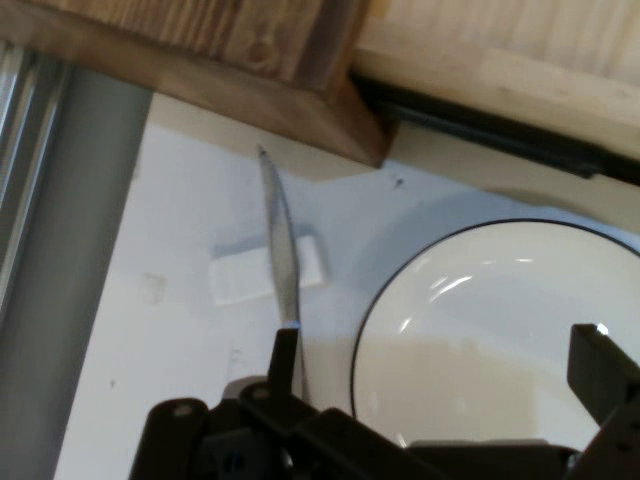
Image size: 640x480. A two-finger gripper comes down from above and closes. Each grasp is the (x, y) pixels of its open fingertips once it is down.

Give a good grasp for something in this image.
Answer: [[262, 233], [279, 317]]

